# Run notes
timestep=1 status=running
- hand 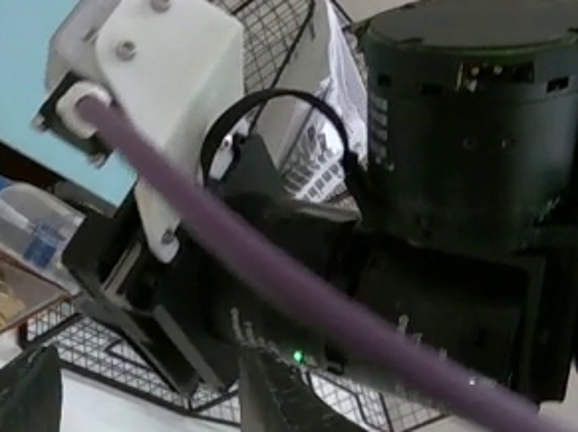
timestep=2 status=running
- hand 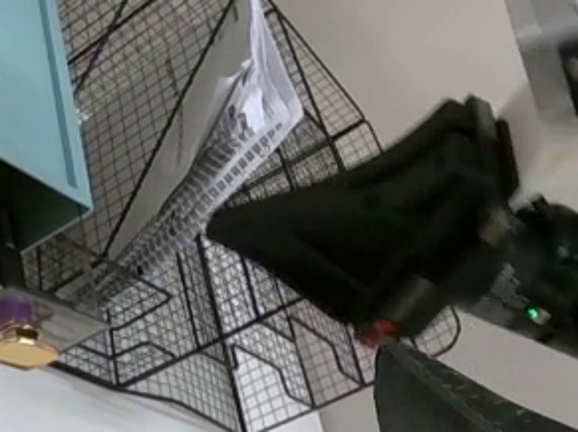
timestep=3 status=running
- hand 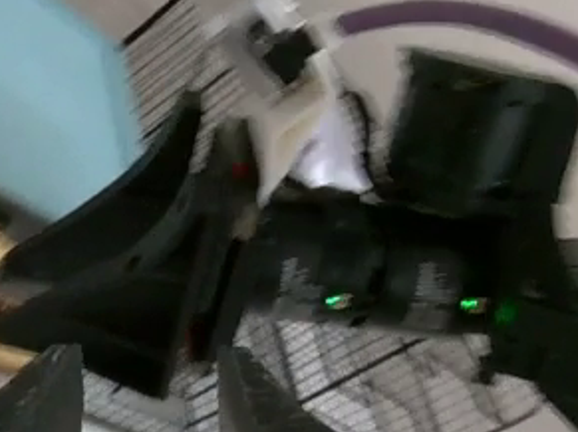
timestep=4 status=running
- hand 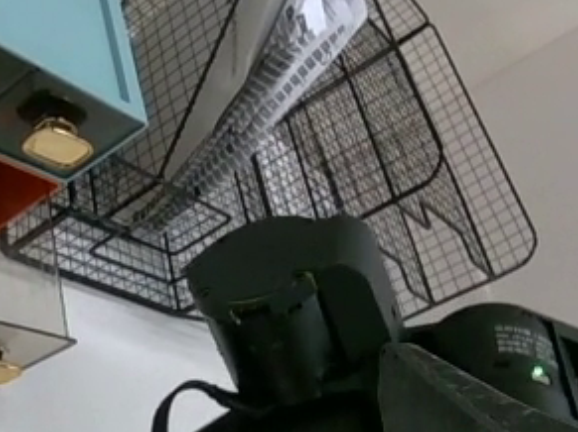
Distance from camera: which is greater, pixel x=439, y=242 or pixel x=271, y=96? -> pixel x=439, y=242
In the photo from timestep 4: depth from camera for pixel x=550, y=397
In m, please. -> 0.298 m
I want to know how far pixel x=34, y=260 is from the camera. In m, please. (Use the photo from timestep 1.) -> 0.335 m
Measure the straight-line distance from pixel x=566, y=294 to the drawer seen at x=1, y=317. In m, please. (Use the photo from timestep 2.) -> 0.263 m
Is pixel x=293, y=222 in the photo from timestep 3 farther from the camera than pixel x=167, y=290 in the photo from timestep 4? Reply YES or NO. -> NO
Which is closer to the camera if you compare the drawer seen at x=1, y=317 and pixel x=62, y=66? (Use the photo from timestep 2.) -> the drawer seen at x=1, y=317
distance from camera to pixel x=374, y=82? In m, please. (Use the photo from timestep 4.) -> 0.944 m
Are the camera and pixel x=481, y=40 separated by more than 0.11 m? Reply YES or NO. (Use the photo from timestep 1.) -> YES
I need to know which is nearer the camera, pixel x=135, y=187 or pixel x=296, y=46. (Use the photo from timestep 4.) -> pixel x=296, y=46
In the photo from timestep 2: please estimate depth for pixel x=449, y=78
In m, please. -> 1.006 m
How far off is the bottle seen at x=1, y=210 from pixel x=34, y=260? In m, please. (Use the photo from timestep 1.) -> 0.027 m
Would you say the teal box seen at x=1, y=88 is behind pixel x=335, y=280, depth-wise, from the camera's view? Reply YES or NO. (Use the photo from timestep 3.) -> YES
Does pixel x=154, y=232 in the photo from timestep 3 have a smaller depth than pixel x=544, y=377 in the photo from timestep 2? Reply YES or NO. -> YES
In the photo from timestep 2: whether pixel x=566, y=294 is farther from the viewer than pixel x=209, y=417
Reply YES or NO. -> NO
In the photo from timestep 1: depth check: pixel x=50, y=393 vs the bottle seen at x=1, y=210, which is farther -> the bottle seen at x=1, y=210
